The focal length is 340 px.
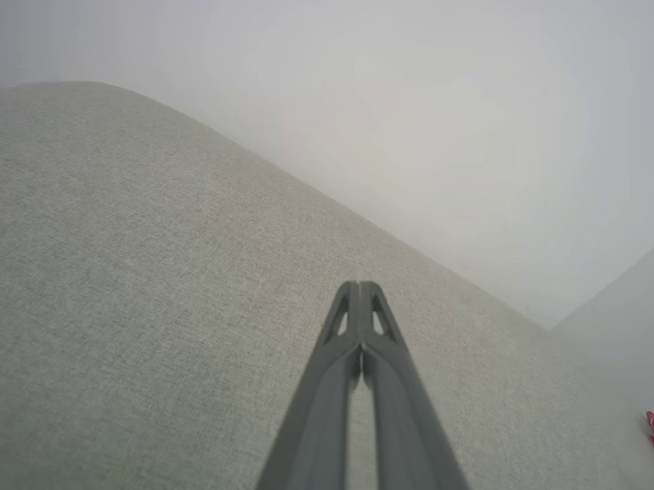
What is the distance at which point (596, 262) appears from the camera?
0.669 metres

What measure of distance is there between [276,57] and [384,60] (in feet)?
0.577

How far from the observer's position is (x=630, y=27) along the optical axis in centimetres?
43.8

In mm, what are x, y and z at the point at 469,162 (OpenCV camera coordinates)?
(262, -153, 592)

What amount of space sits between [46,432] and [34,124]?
0.279 meters

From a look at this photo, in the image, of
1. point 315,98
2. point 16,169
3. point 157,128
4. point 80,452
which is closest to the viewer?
point 80,452

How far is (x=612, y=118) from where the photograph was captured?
51.0 cm

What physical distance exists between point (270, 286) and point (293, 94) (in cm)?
41.1

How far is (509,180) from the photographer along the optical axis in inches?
23.59

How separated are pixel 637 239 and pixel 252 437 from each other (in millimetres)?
831

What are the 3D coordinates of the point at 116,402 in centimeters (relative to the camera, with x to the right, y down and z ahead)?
(-10.4, 7.9, 17.9)

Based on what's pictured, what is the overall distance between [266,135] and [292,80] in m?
0.106

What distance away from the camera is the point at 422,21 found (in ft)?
1.559

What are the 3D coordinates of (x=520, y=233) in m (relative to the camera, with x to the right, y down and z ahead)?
(0.400, -0.023, 0.654)

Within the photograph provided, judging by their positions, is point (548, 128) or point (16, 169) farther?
point (548, 128)

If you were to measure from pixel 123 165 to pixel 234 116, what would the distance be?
0.324 meters

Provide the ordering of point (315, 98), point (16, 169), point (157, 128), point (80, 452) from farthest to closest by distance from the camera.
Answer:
point (315, 98) > point (157, 128) > point (16, 169) > point (80, 452)

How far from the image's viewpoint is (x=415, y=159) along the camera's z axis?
602 millimetres

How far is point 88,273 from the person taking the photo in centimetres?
22.2

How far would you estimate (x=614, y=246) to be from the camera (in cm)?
64.4

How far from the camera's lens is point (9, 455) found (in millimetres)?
147

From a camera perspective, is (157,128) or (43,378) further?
(157,128)

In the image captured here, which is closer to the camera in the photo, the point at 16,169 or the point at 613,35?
the point at 16,169
